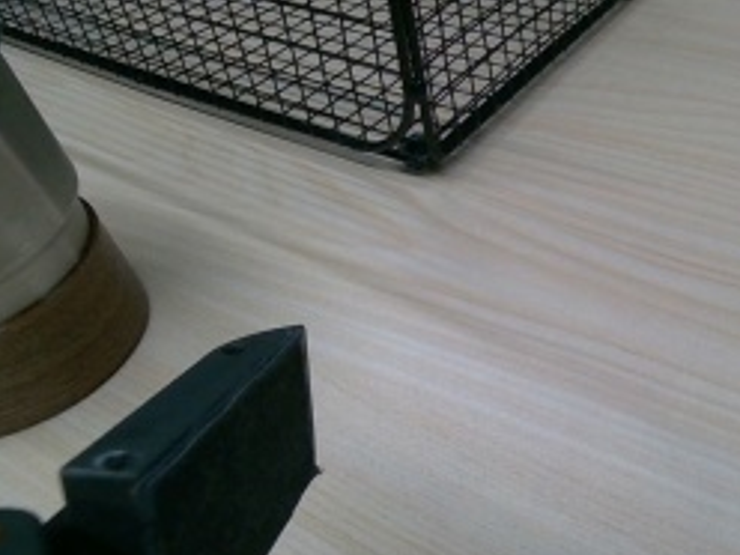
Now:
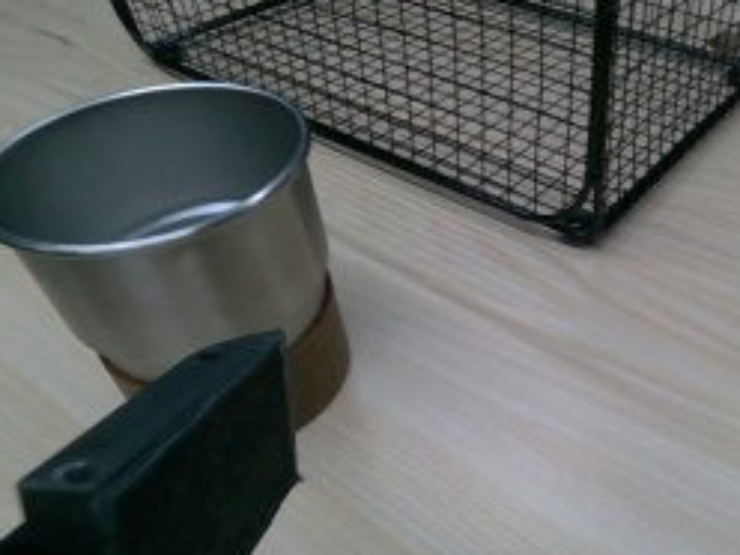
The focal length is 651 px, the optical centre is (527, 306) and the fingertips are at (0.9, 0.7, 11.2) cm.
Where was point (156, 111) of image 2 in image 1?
out of view
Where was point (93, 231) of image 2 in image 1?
out of view
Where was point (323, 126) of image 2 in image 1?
[140, 71]
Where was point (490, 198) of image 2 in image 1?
[321, 131]
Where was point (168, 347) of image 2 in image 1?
out of view
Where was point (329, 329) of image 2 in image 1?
[97, 282]
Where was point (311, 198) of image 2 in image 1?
[21, 109]
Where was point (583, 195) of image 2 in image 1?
[408, 113]
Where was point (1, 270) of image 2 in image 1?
out of view
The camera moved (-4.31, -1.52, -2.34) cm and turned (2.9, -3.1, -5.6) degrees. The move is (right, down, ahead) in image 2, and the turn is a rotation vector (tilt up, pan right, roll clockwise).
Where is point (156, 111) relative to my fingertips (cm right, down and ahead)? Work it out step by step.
Match in image 1: out of view, so can't triangulate
Estimated depth ≈ 19.3 cm
Right of the camera = (x - centre x) × depth / focal length = (156 - 527) × 19.3 / 651 = -11.0 cm
Down from the camera = (y - centre y) × depth / focal length = (111 - 306) × 19.3 / 651 = -5.8 cm
From the fingertips = (right, down, depth) - fingertips = (-11.0, -5.8, 19.3) - (0.9, 0.7, 11.2) = (-11.9, -6.5, 8.1) cm
Between the fingers? no
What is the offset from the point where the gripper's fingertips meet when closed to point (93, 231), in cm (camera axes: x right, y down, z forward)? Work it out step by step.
Match in image 1: out of view, so can't triangulate
Estimated depth ≈ 19.1 cm
Right of the camera = (x - centre x) × depth / focal length = (93 - 527) × 19.1 / 651 = -12.7 cm
Down from the camera = (y - centre y) × depth / focal length = (231 - 306) × 19.1 / 651 = -2.2 cm
From the fingertips = (right, down, depth) - fingertips = (-12.7, -2.2, 19.1) - (0.9, 0.7, 11.2) = (-13.6, -2.9, 7.9) cm
Between the fingers? no
